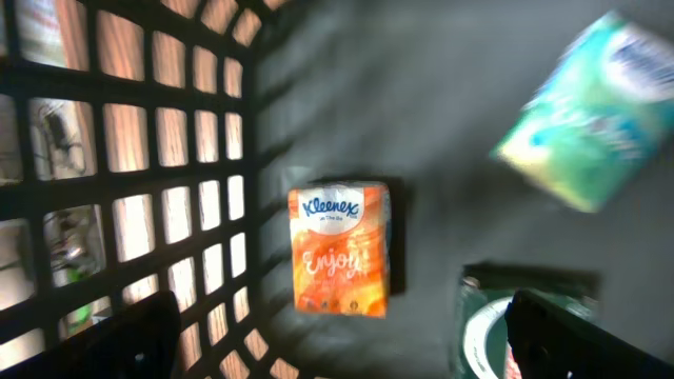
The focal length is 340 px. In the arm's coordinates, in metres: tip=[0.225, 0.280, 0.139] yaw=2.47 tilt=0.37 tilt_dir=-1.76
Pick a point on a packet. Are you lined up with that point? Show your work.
Packet: pixel (340, 212)
Going straight down, the gripper lands at: (367, 233)
Error right in the image ~ -0.014 m
Error up in the image ~ 0.010 m
Image right, in the arm's axes = (cos(yaw), sin(yaw)) = (cos(2.47), sin(2.47)) = (-0.783, 0.622)
Image up, in the arm's axes = (-sin(yaw), cos(yaw)) = (-0.622, -0.783)
Move = error right * image right + error up * image up = -0.014 * (-0.783, 0.622) + 0.010 * (-0.622, -0.783) = (0.005, -0.017) m
Target = tip + move = (0.225, 0.280) + (0.005, -0.017) = (0.230, 0.263) m
Length of the move = sqrt(0.005**2 + (-0.017)**2) = 0.018 m
Lined up (within 0.02 m)? 0.018 < 0.02, so yes
